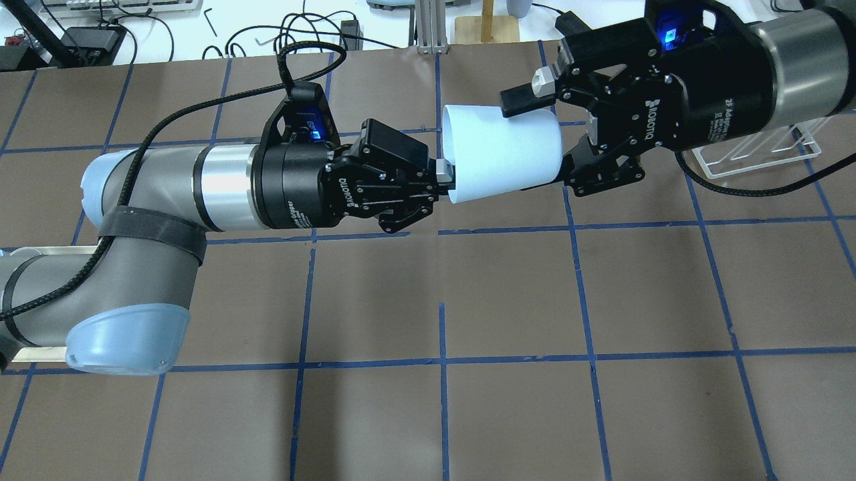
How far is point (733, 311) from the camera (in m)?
0.796
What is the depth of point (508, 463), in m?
0.715
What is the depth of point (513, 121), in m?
0.347
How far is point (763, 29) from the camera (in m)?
0.311
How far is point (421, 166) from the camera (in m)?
0.376
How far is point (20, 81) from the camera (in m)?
1.116
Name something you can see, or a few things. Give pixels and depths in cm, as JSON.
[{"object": "cream plastic tray", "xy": [33, 354], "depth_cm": 82.3}, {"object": "blue cup on desk", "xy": [517, 9], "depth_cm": 118.1}, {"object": "black power brick", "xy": [89, 39], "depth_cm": 123.0}, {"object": "black allen key", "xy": [207, 19], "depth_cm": 128.2}, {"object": "wooden mug tree stand", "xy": [488, 27], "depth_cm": 116.1}, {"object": "aluminium frame post", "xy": [431, 15], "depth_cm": 97.0}]
